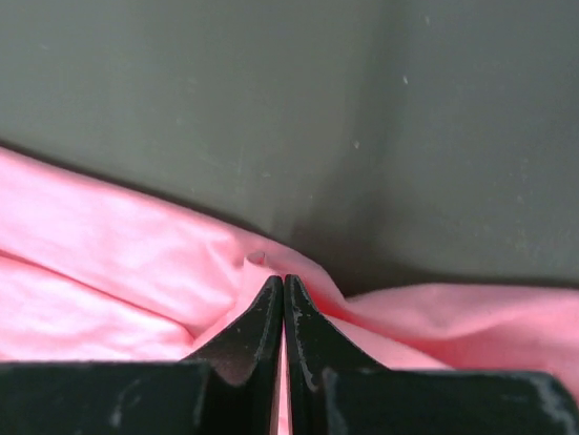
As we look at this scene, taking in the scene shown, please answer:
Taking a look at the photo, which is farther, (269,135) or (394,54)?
(269,135)

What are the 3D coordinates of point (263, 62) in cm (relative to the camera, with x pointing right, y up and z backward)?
(-0.9, 5.6, -15.0)

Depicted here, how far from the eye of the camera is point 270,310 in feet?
0.347

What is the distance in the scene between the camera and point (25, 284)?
0.773 ft

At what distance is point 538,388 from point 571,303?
14.8 centimetres

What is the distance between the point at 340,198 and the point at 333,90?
41mm

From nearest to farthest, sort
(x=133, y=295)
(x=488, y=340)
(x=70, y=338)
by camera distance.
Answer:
(x=488, y=340)
(x=133, y=295)
(x=70, y=338)

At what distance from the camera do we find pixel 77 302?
0.755 feet

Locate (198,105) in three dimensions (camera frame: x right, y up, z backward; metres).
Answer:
(-0.036, 0.044, -0.165)

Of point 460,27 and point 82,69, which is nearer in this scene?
point 460,27

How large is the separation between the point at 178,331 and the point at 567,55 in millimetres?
204

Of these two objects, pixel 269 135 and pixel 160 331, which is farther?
pixel 160 331

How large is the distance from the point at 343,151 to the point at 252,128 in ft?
0.120

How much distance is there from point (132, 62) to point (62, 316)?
15.7 centimetres

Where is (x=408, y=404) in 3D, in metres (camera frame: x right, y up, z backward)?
(0.009, -0.014, -0.031)

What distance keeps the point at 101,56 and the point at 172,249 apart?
0.088m

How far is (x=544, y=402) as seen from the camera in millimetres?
31

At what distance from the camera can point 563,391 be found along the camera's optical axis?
3.3cm

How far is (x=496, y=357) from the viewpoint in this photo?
0.164m

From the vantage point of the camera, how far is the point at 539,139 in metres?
0.136

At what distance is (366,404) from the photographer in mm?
31

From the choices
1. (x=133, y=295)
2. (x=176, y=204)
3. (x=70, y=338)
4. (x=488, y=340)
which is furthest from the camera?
(x=70, y=338)

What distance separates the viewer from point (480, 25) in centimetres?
12.7
